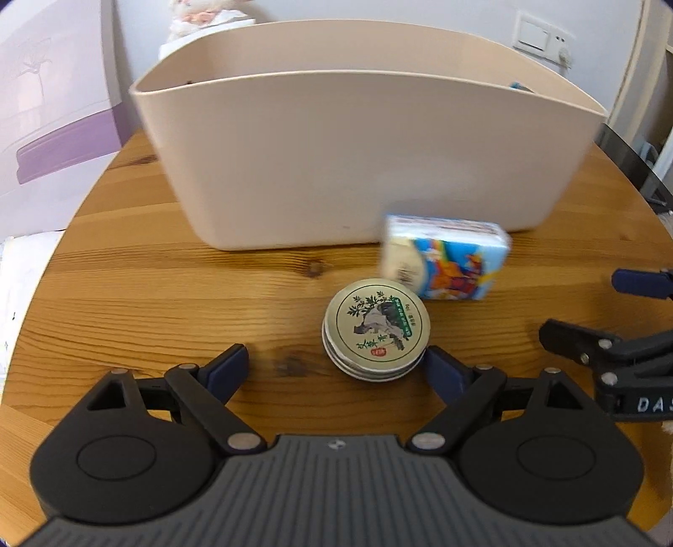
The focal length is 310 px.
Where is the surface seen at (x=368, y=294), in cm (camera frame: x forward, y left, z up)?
(14.8, -1.5, -1.0)

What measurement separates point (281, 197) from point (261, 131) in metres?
0.041

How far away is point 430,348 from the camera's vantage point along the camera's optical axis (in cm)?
13.6

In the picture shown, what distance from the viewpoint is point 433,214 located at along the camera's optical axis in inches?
6.98

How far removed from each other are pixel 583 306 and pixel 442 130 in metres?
0.169

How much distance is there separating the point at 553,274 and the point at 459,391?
155 mm

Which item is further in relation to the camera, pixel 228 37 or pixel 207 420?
pixel 228 37

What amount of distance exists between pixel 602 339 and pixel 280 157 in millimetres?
170

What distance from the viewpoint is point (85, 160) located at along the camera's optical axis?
1.503 ft

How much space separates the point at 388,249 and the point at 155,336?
143 mm

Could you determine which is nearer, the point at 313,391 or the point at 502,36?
the point at 313,391

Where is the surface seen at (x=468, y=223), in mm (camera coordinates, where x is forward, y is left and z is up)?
(156, -70, 27)

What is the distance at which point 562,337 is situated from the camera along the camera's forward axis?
5.17 inches

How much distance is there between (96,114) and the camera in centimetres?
40.2

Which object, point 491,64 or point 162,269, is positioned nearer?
point 162,269

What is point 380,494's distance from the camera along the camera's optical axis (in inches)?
1.77

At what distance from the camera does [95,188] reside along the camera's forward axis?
0.846ft

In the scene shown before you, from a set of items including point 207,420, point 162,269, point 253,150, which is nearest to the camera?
point 207,420

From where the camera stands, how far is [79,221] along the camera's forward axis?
0.743 feet

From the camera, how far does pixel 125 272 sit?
0.627 feet

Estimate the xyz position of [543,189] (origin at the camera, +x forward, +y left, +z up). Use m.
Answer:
(0.170, -0.136, 0.055)

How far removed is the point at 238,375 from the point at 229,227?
8.7cm

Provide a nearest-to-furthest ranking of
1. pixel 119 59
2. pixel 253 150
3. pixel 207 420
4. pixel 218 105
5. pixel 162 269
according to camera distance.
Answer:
pixel 207 420 → pixel 218 105 → pixel 253 150 → pixel 162 269 → pixel 119 59
